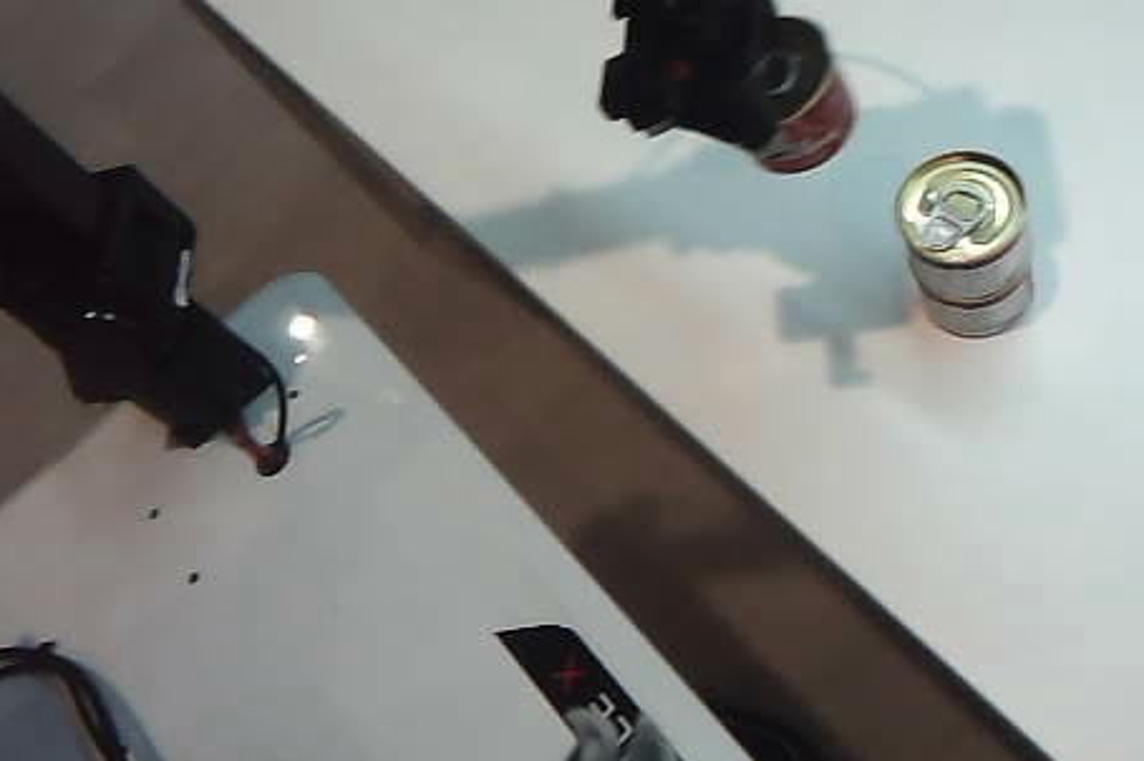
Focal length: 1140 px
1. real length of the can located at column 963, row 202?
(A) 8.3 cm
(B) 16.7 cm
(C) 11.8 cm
(A) 8.3 cm
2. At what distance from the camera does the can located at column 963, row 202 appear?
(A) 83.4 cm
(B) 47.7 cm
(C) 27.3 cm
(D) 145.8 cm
(B) 47.7 cm
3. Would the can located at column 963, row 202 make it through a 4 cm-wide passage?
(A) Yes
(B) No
(B) No
